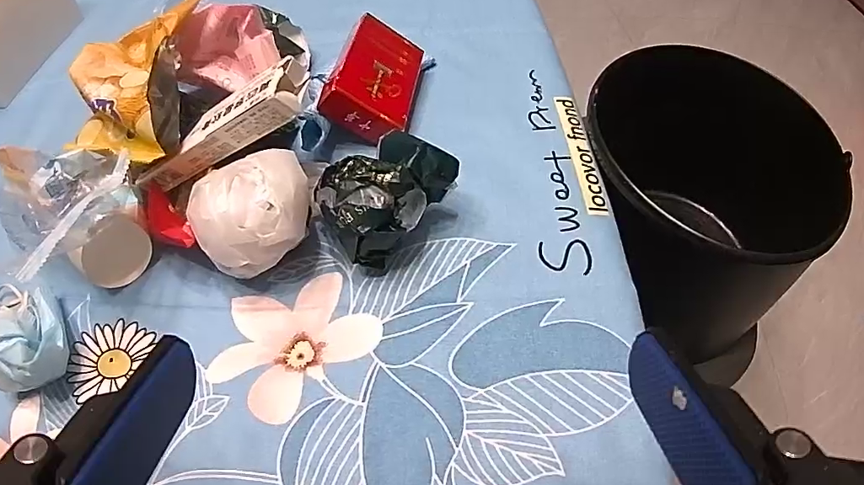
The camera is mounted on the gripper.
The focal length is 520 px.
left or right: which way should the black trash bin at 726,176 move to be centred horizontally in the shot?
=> left
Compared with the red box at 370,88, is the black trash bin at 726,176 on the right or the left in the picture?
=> right
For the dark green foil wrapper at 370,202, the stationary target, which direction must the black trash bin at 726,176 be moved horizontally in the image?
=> left
